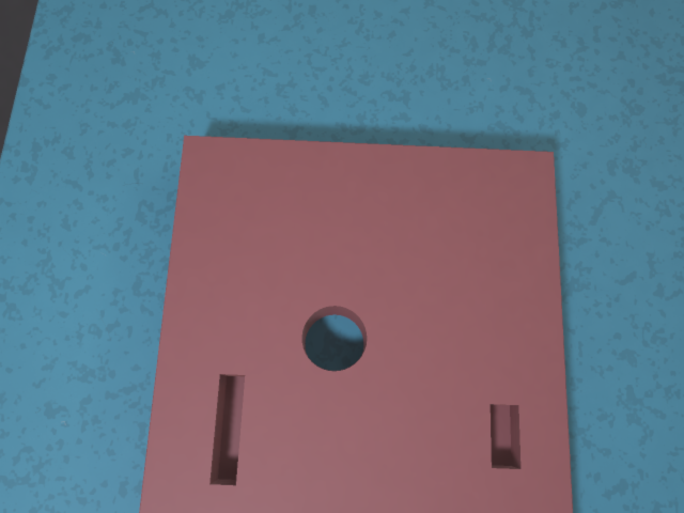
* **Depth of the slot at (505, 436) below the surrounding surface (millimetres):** 12
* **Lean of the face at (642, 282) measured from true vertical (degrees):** 90
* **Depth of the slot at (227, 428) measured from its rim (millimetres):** 16
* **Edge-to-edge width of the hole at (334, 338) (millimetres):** 27
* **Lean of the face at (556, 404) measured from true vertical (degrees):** 90
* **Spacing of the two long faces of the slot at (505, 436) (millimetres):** 12
